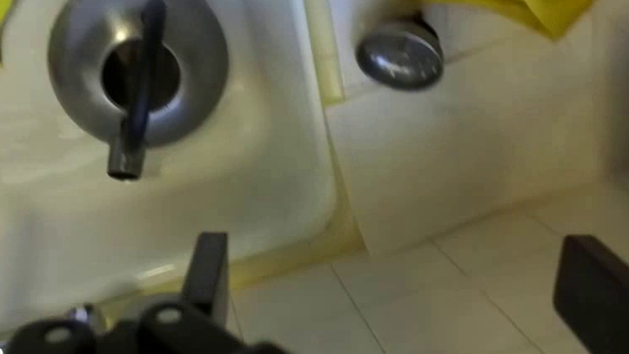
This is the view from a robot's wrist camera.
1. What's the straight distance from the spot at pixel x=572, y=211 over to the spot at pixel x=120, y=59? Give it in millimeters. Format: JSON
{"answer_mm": 504}
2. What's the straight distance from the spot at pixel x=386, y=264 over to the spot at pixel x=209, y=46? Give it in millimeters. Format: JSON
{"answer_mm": 298}
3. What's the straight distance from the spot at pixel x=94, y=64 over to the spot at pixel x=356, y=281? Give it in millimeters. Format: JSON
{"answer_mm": 349}
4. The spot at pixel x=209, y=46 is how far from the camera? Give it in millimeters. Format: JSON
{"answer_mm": 630}
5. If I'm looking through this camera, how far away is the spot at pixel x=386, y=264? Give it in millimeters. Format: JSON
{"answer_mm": 669}
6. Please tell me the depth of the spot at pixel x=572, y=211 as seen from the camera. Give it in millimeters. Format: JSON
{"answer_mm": 687}
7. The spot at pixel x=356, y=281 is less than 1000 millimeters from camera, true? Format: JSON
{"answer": true}
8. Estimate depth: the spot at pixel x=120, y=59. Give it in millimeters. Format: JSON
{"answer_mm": 602}
